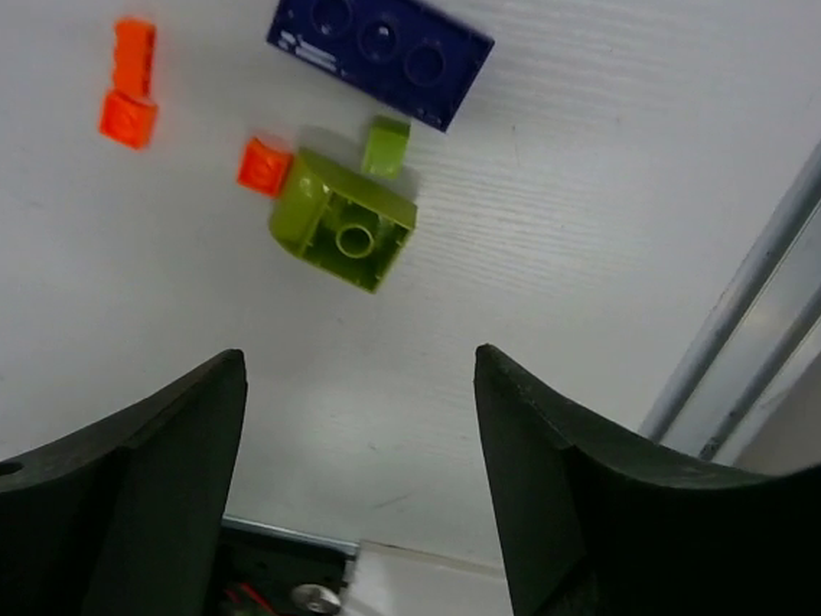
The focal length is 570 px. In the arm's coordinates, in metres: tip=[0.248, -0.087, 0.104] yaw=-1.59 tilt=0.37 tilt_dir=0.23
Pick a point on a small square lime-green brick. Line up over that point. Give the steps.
Small square lime-green brick: at (387, 142)
Going straight down, the gripper lands at: (380, 258)
Offset right in the image ~ 0.002 m
Offset up in the image ~ 0.039 m
Image right, in the arm's axes = (cos(yaw), sin(yaw)) = (cos(-1.59), sin(-1.59)) = (-0.019, -1.000)
Image up, in the arm's axes = (-sin(yaw), cos(yaw)) = (1.000, -0.019)
Move = offset right * image right + offset up * image up = 0.002 * (-0.019, -1.000) + 0.039 * (1.000, -0.019) = (0.039, -0.003) m
Target = tip + move = (0.248, -0.087) + (0.039, -0.003) = (0.287, -0.090) m
Distance to move = sqrt(0.039**2 + (-0.003)**2) = 0.039 m
Already lined up (within 0.02 m)? 0.039 >= 0.02, so no
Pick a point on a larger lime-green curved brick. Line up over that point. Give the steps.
Larger lime-green curved brick: at (339, 221)
Going straight down, the gripper lands at: (380, 258)
Offset right in the image ~ -0.014 m
Offset up in the image ~ 0.013 m
Image right, in the arm's axes = (cos(yaw), sin(yaw)) = (cos(-1.59), sin(-1.59)) = (-0.019, -1.000)
Image up, in the arm's axes = (-sin(yaw), cos(yaw)) = (1.000, -0.019)
Move = offset right * image right + offset up * image up = -0.014 * (-0.019, -1.000) + 0.013 * (1.000, -0.019) = (0.013, 0.014) m
Target = tip + move = (0.248, -0.087) + (0.013, 0.014) = (0.261, -0.073) m
Distance to move = sqrt(0.013**2 + 0.014**2) = 0.019 m
Already lined up (within 0.02 m)? 0.019 < 0.02, so yes
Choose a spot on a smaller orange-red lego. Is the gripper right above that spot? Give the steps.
Smaller orange-red lego: at (266, 166)
Going straight down, the gripper lands at: (380, 258)
Offset right in the image ~ -0.042 m
Offset up in the image ~ 0.027 m
Image right, in the arm's axes = (cos(yaw), sin(yaw)) = (cos(-1.59), sin(-1.59)) = (-0.019, -1.000)
Image up, in the arm's axes = (-sin(yaw), cos(yaw)) = (1.000, -0.019)
Move = offset right * image right + offset up * image up = -0.042 * (-0.019, -1.000) + 0.027 * (1.000, -0.019) = (0.028, 0.041) m
Target = tip + move = (0.248, -0.087) + (0.028, 0.041) = (0.276, -0.046) m
Distance to move = sqrt(0.028**2 + 0.041**2) = 0.050 m
Lined up (within 0.02 m)? 0.050 >= 0.02, so no
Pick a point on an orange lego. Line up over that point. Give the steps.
Orange lego: at (134, 48)
Going straight down, the gripper lands at: (380, 258)
Offset right in the image ~ -0.081 m
Offset up in the image ~ 0.067 m
Image right, in the arm's axes = (cos(yaw), sin(yaw)) = (cos(-1.59), sin(-1.59)) = (-0.019, -1.000)
Image up, in the arm's axes = (-sin(yaw), cos(yaw)) = (1.000, -0.019)
Move = offset right * image right + offset up * image up = -0.081 * (-0.019, -1.000) + 0.067 * (1.000, -0.019) = (0.069, 0.080) m
Target = tip + move = (0.248, -0.087) + (0.069, 0.080) = (0.317, -0.007) m
Distance to move = sqrt(0.069**2 + 0.080**2) = 0.106 m
Already lined up (within 0.02 m)? 0.106 >= 0.02, so no
